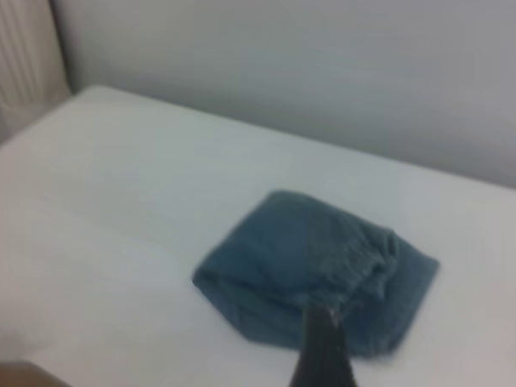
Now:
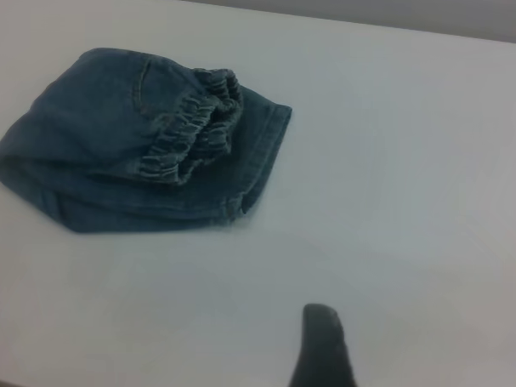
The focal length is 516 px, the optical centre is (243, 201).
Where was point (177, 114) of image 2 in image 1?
[343, 261]
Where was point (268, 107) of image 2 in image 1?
[419, 259]
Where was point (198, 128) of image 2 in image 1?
[359, 276]
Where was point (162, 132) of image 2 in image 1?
[329, 274]
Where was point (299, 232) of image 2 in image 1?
[437, 381]
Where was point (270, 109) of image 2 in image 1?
[421, 260]
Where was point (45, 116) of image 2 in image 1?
[240, 246]
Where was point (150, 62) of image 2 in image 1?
[325, 212]
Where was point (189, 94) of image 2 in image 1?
[355, 245]
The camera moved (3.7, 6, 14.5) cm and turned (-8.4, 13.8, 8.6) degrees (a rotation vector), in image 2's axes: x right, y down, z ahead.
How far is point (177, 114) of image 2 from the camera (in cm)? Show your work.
Same point in image 1: (343, 261)
Lens distortion: small
With the camera's turn undone = (343, 261) rotated by (8.4, -13.8, -8.6) degrees = (220, 179)
Shift in y = 179 - 114 = 65 px
Pixels from centre = 179 - 201 = -22 px
Depth = (focal length × move down - pixels from centre × move ahead) / shift = (516 × 6 - (-22) × 14.5) / 65 = (3096 - (-319)) / 65 = 3415 / 65 = 52.5 cm
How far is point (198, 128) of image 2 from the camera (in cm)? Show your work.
Same point in image 1: (359, 276)
Lens distortion: small
With the camera's turn undone = (359, 276) rotated by (8.4, -13.8, -8.6) degrees = (237, 190)
Shift in y = 190 - 128 = 62 px
Pixels from centre = 190 - 201 = -11 px
Depth = (focal length × move down - pixels from centre × move ahead) / shift = (516 × 6 - (-11) × 14.5) / 62 = (3096 - (-159.5)) / 62 = 3255.5 / 62 = 52.5 cm
